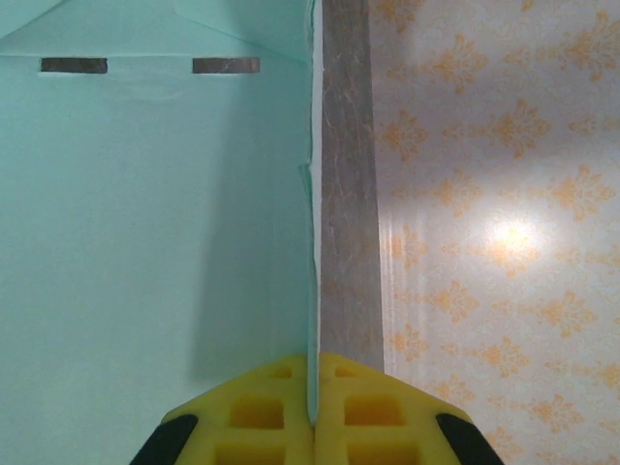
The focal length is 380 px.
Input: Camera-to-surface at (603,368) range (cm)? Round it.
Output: The depth is 44 cm.
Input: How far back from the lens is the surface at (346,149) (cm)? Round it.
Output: Roughly 38 cm from the viewpoint.
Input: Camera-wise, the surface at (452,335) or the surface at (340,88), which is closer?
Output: Closer: the surface at (340,88)
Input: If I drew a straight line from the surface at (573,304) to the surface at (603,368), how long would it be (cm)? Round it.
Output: Just about 9 cm.
